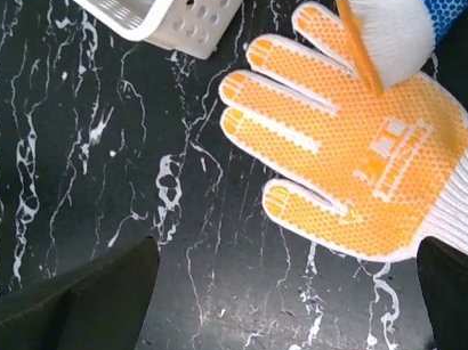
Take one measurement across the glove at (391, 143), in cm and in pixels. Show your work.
Physical size ~ 12.5 cm
Edge pixels: (324, 244), (433, 81)
Apparent size = sqrt((433 - 324)**2 + (244 - 81)**2) = 196 px
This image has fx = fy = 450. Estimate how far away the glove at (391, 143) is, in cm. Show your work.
Distance = focal length * physical size / apparent size = 450 * 12.5 / 196 = 28.7 cm
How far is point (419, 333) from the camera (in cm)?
28.7
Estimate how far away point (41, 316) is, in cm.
8.3
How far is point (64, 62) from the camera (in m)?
0.40
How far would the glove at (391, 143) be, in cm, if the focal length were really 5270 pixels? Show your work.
Distance = focal length * physical size / apparent size = 5270 * 12.5 / 196 = 336.1 cm
